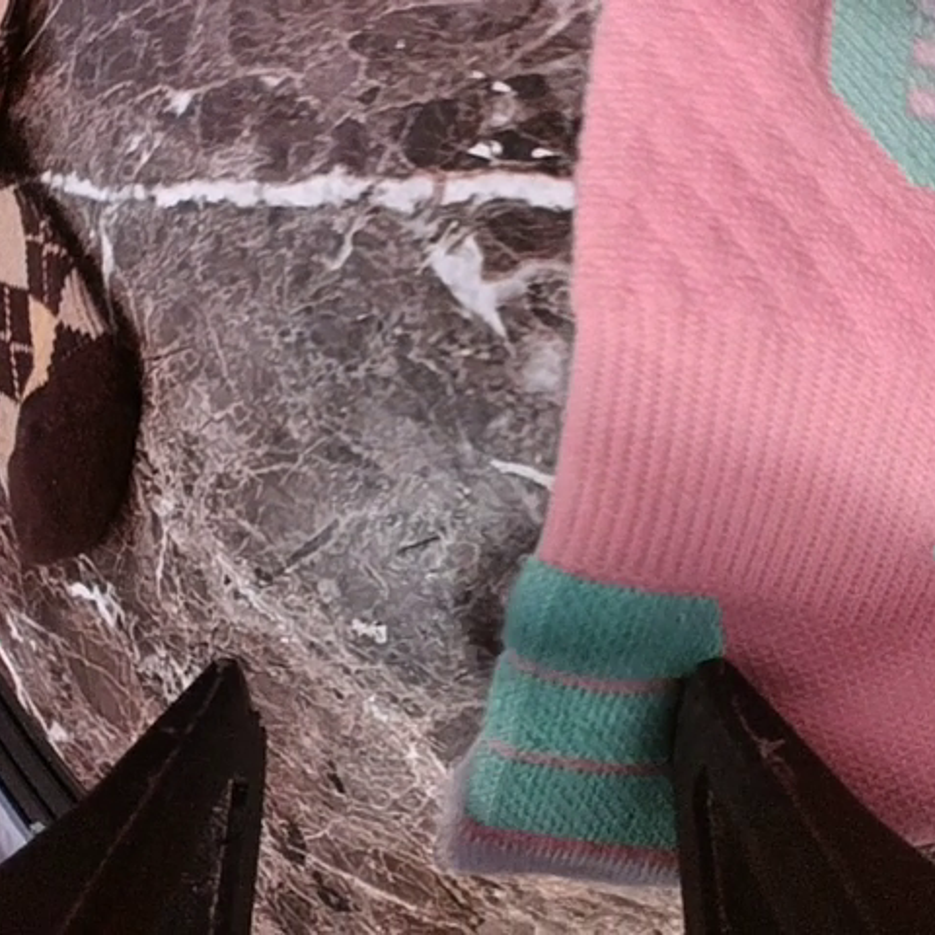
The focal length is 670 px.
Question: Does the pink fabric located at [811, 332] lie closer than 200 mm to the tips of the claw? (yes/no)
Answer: Yes.

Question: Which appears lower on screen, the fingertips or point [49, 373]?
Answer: The fingertips.

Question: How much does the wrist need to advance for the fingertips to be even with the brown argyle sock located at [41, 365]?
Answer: Approximately 86 mm.

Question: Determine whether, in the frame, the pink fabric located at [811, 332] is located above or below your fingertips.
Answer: Above.

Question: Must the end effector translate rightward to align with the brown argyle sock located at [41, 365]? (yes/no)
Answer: No.

